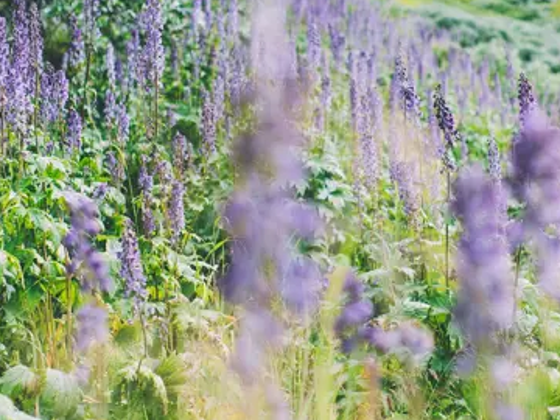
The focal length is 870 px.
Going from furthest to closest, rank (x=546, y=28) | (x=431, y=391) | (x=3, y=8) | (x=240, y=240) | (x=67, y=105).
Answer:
1. (x=546, y=28)
2. (x=3, y=8)
3. (x=67, y=105)
4. (x=431, y=391)
5. (x=240, y=240)

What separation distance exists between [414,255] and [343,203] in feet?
1.45

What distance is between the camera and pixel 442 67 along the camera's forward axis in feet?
28.3

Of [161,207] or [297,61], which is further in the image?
[297,61]

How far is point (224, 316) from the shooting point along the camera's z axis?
338 centimetres

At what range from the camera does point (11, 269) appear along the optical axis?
3066 millimetres

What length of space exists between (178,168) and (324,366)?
1.46 meters

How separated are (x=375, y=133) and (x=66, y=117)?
5.45 feet

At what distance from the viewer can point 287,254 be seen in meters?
3.31

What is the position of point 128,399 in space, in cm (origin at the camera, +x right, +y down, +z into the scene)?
(-48, 62, 299)

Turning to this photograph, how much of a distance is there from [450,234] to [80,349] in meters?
1.92

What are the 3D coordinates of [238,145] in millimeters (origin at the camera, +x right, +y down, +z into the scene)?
(-103, -174, 2402)

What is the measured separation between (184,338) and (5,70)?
52.3 inches

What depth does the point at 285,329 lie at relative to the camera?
9.57 ft

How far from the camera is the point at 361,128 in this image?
4.39 m

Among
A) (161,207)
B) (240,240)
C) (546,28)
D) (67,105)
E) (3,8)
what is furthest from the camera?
(546,28)

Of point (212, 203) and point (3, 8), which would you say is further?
point (3, 8)

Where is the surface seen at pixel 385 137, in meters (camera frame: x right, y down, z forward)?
(0.62, -0.43, 5.09)

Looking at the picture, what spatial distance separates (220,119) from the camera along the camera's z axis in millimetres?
4966

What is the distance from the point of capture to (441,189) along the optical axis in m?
4.81

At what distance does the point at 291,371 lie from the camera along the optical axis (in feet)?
9.29

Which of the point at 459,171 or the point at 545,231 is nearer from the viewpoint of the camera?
the point at 545,231

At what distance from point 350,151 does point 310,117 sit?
1.58 feet
